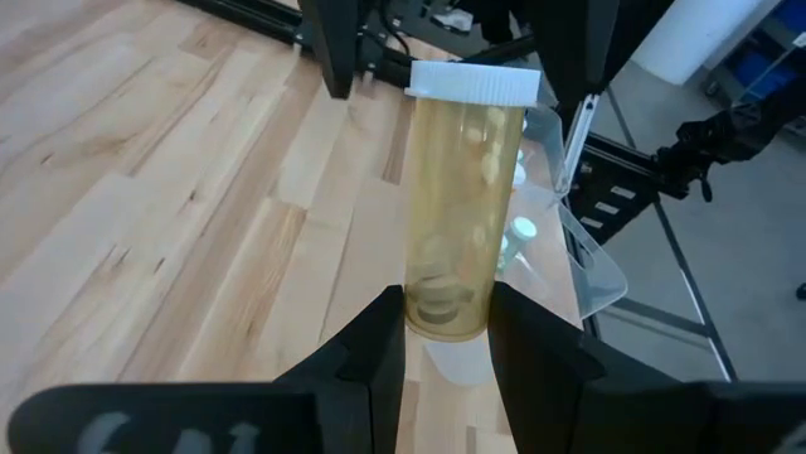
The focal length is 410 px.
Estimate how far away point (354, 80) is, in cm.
59.9
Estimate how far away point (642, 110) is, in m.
3.38
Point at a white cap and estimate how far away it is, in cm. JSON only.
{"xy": [446, 81], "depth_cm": 7.8}
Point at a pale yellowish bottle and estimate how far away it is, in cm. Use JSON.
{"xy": [474, 98], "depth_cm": 7.8}
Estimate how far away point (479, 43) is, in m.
2.35
